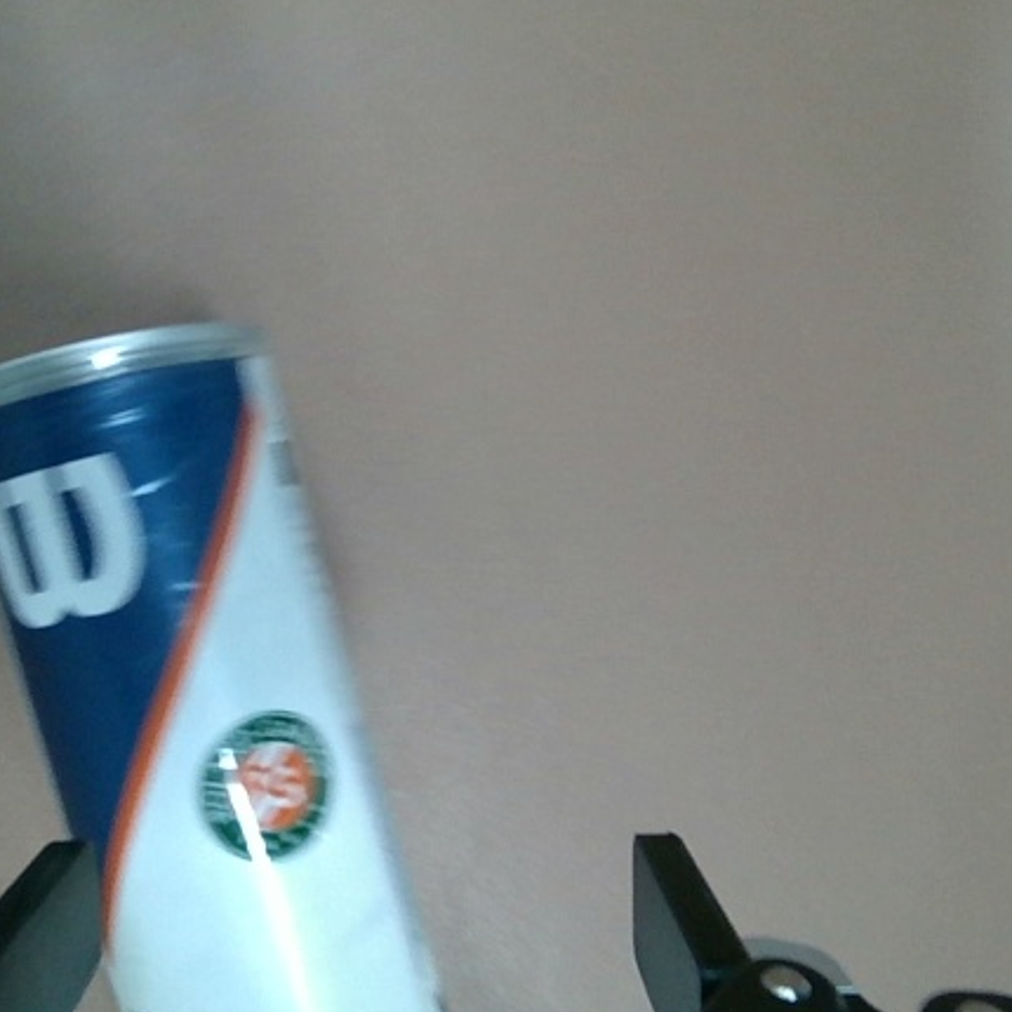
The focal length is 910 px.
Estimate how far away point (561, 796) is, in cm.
28.0
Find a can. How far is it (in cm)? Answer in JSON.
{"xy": [135, 507], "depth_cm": 16.8}
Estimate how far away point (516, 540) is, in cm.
27.5
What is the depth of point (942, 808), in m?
0.319
